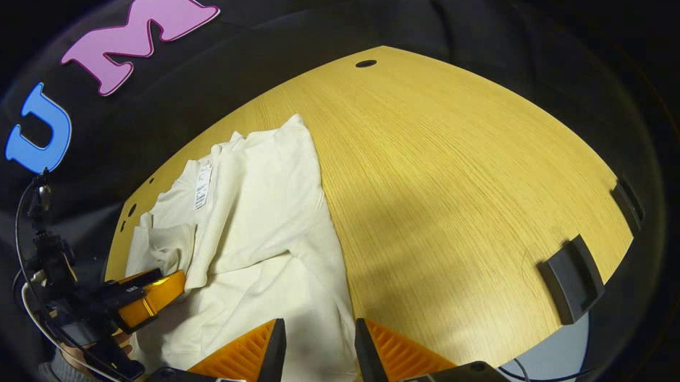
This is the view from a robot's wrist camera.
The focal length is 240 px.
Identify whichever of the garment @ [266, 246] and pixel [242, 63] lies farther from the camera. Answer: pixel [242, 63]
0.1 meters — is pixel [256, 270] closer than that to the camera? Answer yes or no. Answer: no
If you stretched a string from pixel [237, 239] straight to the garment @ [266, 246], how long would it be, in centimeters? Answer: roughly 6.1 centimeters
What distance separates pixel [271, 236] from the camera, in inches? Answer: roughly 9.6 inches
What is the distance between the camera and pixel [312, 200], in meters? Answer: roughly 0.255 meters
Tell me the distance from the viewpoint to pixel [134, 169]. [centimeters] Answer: roughly 52.9 centimeters
